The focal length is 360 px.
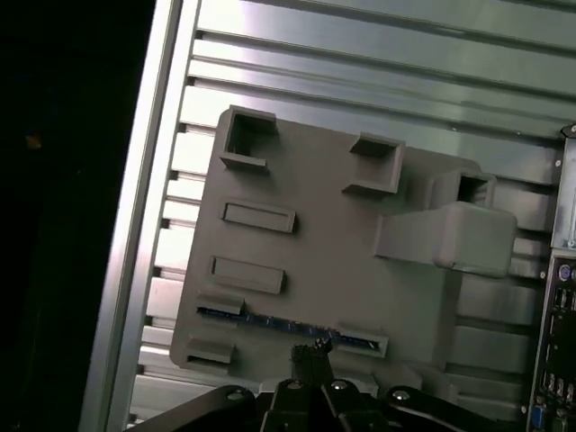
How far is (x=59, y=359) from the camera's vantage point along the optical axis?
103.0 centimetres

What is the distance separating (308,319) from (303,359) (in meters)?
0.129

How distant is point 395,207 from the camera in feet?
0.934

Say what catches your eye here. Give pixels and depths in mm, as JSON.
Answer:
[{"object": "grey holder plate", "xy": [333, 226], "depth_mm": 283}]

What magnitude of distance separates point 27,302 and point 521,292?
4.016ft

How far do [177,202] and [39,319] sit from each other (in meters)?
1.024

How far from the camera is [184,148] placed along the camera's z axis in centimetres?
29.0

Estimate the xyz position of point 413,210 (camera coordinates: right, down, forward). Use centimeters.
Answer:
(10.1, -0.9, 28.5)

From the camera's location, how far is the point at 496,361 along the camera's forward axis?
0.952ft

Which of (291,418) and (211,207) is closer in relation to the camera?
(291,418)

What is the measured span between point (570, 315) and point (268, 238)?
0.228 meters

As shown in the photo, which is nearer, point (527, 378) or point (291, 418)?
point (291, 418)

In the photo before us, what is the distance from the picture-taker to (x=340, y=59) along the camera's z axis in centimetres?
29.5

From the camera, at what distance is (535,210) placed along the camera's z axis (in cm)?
29.5

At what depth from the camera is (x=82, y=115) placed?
1072mm

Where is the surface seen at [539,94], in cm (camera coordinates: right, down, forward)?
(21.3, -10.7, 29.7)

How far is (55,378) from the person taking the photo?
102.8cm

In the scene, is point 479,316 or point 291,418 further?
point 479,316
